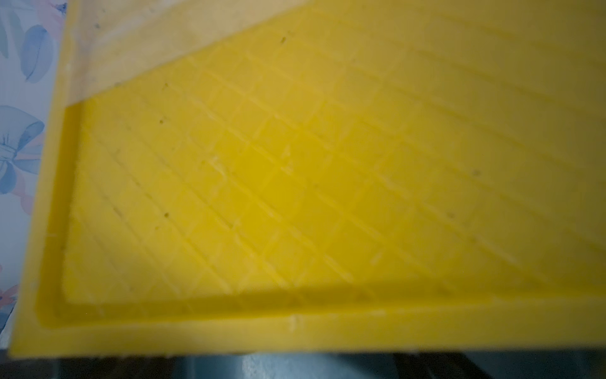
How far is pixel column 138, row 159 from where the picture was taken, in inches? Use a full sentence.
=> Seen from the camera, pixel column 138, row 159 lies at a depth of 2.8 inches.
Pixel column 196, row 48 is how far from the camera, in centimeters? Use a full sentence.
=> From the viewpoint of this photo, pixel column 196, row 48 is 7.1 centimeters away.
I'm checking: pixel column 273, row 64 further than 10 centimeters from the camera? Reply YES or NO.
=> NO
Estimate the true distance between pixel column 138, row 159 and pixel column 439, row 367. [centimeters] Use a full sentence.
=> Pixel column 138, row 159 and pixel column 439, row 367 sit about 11.3 centimeters from each other.
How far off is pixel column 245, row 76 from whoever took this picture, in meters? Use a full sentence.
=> From the viewpoint of this photo, pixel column 245, row 76 is 0.066 meters away.
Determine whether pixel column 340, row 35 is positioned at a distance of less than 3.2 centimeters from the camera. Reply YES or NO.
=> NO
